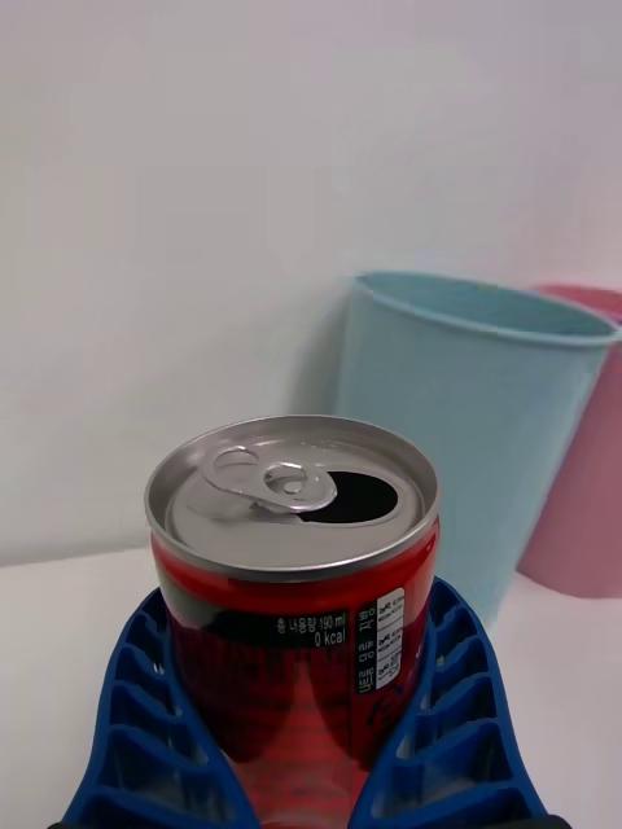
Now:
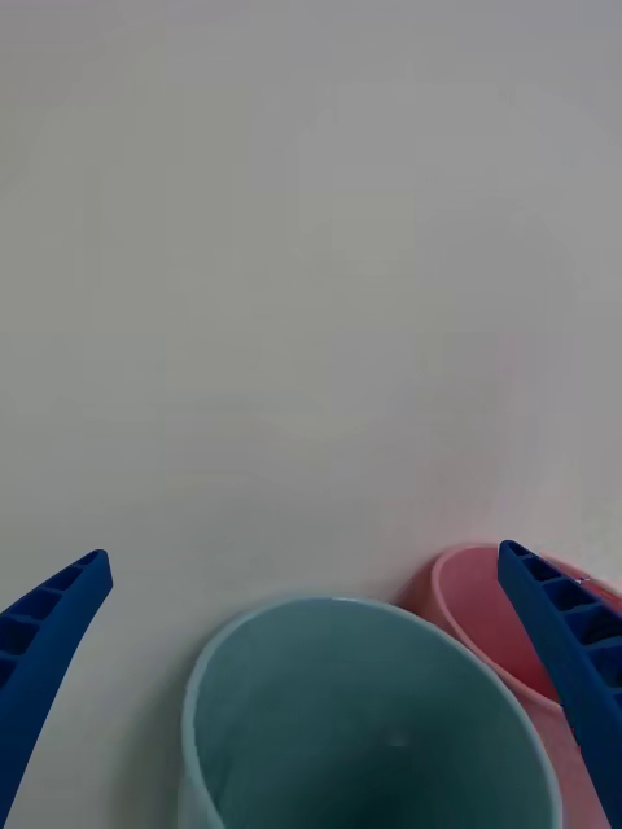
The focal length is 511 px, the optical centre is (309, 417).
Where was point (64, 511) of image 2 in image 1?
[273, 153]
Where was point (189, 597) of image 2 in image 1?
[347, 258]
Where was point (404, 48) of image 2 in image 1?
out of view
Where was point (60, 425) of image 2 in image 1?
[274, 83]
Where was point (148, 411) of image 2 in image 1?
[326, 84]
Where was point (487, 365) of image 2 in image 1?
[592, 99]
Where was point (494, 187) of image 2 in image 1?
out of view
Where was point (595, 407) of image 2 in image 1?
out of view
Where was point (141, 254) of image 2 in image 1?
out of view
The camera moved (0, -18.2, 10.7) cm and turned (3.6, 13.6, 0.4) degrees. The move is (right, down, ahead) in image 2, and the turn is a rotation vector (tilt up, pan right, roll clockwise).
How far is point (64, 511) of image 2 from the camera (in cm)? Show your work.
In image 1: (273, 153)
Lens distortion: small
With the camera's turn undone = (273, 153) rotated by (-3.6, -13.6, -0.4) degrees = (148, 182)
Parallax in y = 182 - 511 = -329 px
Pixels from centre = 182 - 417 = -235 px
Depth = (focal length · move down - pixels from centre · move ahead) / parallax = (511 · (-18.2) - (-235) · 10.7) / (-329) = (-9300.2 - (-2514.5)) / (-329) = -6785.7 / (-329) = 20.6 cm
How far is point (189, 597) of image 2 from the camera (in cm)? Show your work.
In image 1: (347, 258)
Lens distortion: small
With the camera's turn undone = (347, 258) rotated by (-3.6, -13.6, -0.4) degrees = (224, 291)
Parallax in y = 291 - 597 = -306 px
Pixels from centre = 291 - 417 = -126 px
Depth = (focal length · move down - pixels from centre · move ahead) / parallax = (511 · (-18.2) - (-126) · 10.7) / (-306) = (-9300.2 - (-1348.2)) / (-306) = -7952 / (-306) = 26.0 cm
